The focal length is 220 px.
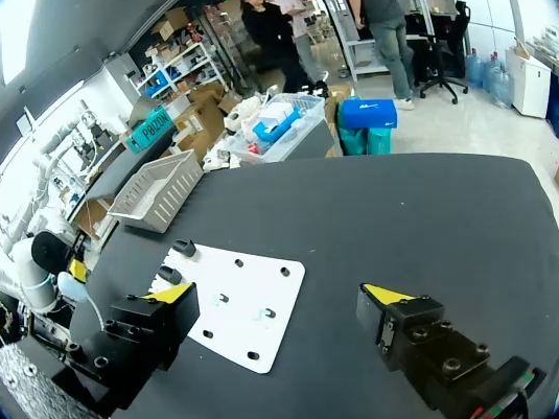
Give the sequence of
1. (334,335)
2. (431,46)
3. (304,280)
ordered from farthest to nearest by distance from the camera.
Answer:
1. (431,46)
2. (304,280)
3. (334,335)

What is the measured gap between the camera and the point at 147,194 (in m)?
0.712

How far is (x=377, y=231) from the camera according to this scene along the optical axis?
0.285m

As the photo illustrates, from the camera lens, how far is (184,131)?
2.610 meters

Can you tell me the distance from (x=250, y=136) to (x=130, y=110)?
4.742 m

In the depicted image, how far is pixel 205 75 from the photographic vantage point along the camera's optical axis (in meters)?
3.106

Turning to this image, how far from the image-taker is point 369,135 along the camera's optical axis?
1.145 m

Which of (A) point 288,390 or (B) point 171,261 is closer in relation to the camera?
(A) point 288,390

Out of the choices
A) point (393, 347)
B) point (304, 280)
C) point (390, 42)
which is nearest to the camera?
point (393, 347)

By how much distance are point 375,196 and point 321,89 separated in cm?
108.0

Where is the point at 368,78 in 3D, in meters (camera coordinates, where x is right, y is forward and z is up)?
(1.204, 2.425, 1.762)

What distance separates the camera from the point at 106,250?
0.604 m

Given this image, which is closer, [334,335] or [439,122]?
[334,335]

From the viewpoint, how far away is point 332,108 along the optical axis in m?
1.244

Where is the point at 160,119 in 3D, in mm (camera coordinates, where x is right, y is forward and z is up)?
(-895, 1384, 673)

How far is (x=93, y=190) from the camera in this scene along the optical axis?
61.94 inches

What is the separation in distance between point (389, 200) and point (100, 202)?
8.238ft

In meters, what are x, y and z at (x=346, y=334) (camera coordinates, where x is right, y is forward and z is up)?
(0.077, 0.215, -0.144)

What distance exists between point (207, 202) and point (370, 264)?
1.270ft

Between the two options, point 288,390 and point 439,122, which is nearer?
point 288,390

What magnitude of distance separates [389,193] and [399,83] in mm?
1967

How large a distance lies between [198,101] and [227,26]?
5.072 feet

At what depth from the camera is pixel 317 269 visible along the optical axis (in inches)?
11.33
